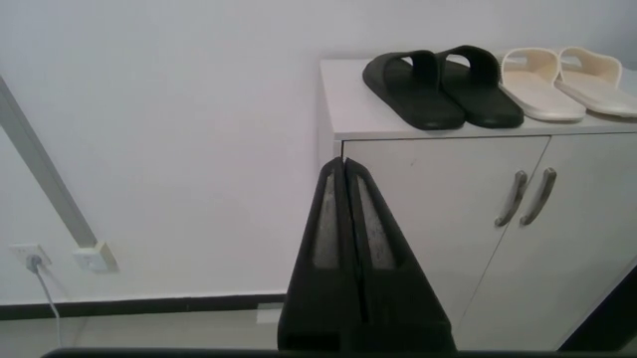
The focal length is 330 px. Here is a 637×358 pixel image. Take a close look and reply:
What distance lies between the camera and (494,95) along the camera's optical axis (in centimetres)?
38.4

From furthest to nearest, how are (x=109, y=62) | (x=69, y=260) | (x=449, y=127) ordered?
(x=69, y=260) → (x=109, y=62) → (x=449, y=127)

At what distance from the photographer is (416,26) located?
53.8 cm

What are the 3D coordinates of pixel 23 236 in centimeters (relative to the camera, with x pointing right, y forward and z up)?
(-66.0, 71.7, -12.2)

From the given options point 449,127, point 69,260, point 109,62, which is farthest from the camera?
point 69,260

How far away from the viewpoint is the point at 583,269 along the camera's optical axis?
52.7cm

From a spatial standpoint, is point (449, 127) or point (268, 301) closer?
point (449, 127)

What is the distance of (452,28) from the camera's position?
545mm

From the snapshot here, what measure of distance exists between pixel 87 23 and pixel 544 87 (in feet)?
2.18

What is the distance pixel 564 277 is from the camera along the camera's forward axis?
0.54m

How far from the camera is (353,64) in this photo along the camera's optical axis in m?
0.52

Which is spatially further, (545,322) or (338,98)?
(545,322)

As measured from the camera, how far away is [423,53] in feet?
1.33

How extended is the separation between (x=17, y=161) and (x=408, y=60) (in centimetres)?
73.5

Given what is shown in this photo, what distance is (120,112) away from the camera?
0.57m

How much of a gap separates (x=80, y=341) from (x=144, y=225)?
403 mm

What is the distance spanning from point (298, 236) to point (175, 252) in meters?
0.31

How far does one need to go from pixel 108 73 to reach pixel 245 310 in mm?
682

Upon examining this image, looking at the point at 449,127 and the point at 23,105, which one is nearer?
the point at 449,127

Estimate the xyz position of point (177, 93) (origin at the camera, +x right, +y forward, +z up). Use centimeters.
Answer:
(-24.3, 56.3, 15.5)

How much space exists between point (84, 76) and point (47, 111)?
10.6 cm

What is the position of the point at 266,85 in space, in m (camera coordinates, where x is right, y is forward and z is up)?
(-0.088, 0.567, 0.171)

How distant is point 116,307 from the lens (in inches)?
34.26
